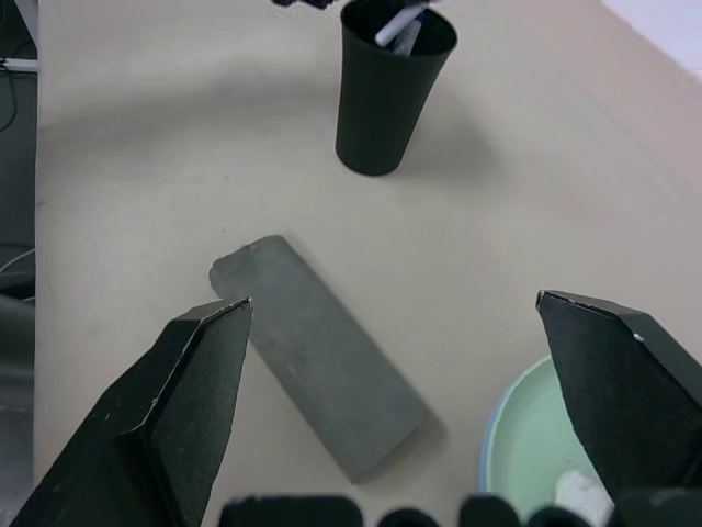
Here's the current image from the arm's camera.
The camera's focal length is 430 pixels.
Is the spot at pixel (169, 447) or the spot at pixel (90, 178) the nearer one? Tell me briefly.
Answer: Should be the spot at pixel (169, 447).
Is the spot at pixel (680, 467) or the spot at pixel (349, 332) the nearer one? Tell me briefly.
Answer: Should be the spot at pixel (680, 467).
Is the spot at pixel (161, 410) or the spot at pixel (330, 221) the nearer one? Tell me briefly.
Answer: Should be the spot at pixel (161, 410).
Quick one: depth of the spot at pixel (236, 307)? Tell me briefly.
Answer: I'd estimate 9.7 centimetres.
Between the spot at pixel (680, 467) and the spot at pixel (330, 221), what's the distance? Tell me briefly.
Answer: Close to 28.9 centimetres.
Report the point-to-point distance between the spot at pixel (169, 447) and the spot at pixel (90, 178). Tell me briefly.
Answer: That's roughly 33.7 centimetres.
